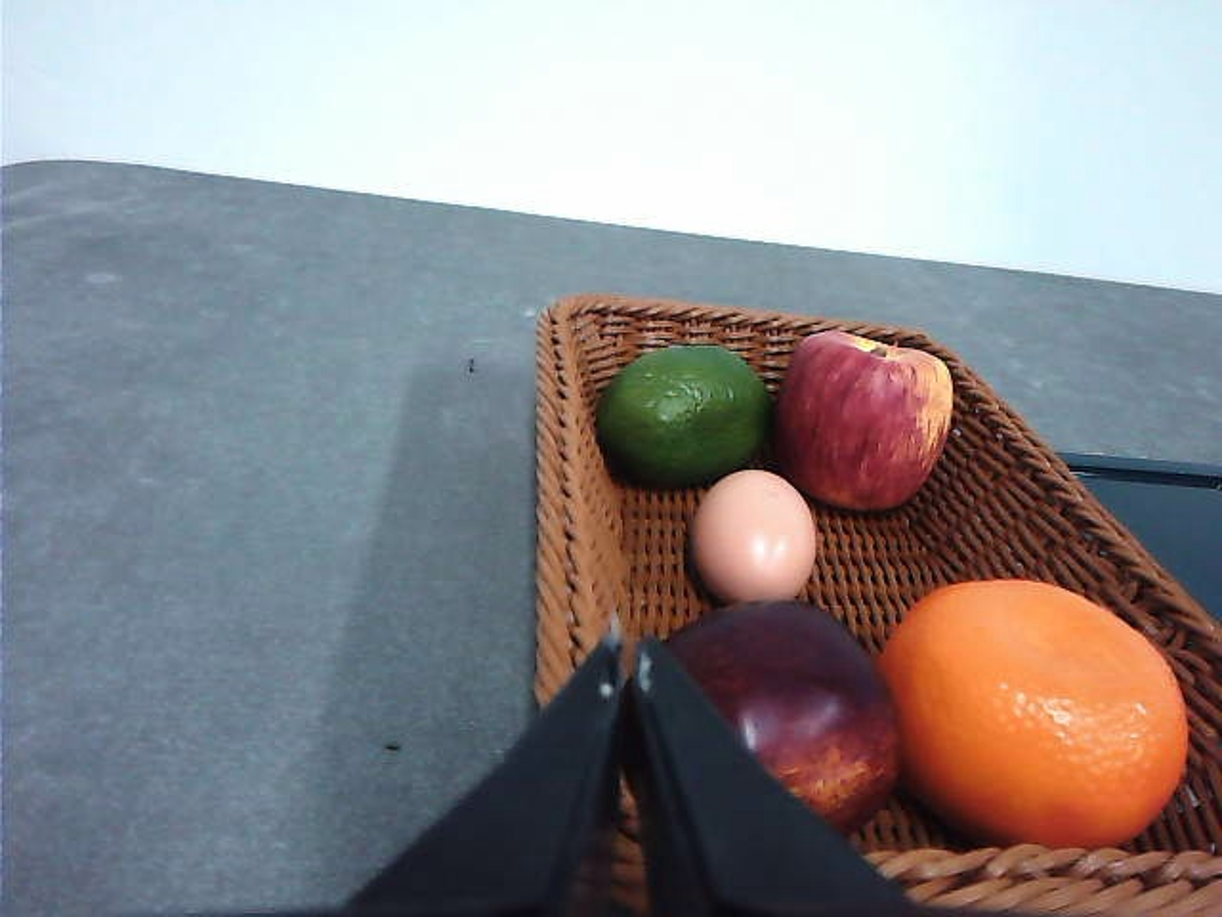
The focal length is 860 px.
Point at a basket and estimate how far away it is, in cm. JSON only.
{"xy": [575, 518], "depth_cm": 25.1}
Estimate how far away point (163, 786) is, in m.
0.232
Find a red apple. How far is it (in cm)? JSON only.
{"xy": [863, 419], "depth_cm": 33.8}
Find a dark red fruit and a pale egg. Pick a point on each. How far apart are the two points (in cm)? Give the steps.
Dark red fruit: at (802, 705), depth: about 19.8 cm
Pale egg: at (755, 537), depth: about 29.1 cm
Offset in the image plane: about 3.0 cm
Depth offset = 29.1 - 19.8 = 9.3 cm
Distance = sqrt(offset in the image plane^2 + depth offset^2) = sqrt(3.0^2 + 9.3^2) = 9.8 cm
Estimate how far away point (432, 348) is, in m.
0.481
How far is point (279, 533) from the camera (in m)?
0.327
